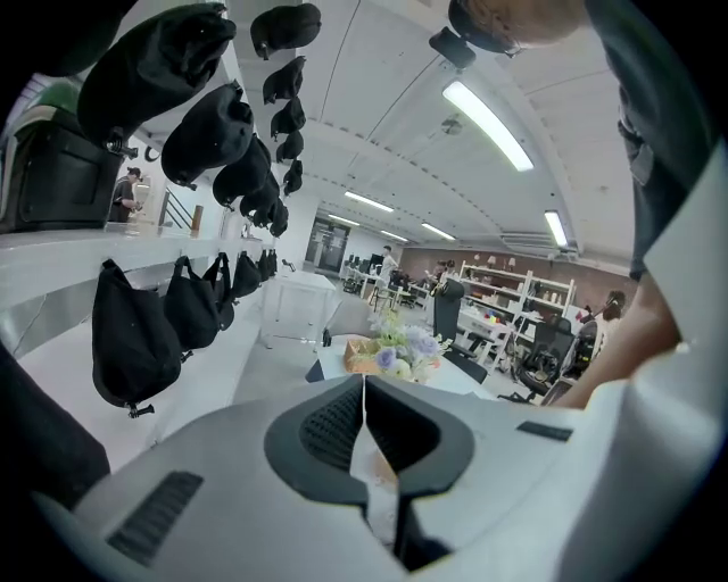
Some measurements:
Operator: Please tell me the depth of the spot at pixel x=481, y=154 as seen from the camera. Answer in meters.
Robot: around 1.64 meters
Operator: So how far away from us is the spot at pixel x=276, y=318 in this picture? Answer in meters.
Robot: around 2.29 meters
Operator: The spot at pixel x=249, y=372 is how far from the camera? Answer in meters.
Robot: around 1.24 meters
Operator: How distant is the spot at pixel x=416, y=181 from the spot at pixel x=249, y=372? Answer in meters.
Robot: around 3.55 meters
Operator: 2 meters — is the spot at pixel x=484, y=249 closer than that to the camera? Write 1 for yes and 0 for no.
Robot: 0
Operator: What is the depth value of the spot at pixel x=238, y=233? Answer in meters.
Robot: around 1.58 meters
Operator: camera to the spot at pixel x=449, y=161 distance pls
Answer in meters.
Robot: around 2.08 meters
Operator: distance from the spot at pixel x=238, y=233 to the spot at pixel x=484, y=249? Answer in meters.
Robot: around 5.34 meters
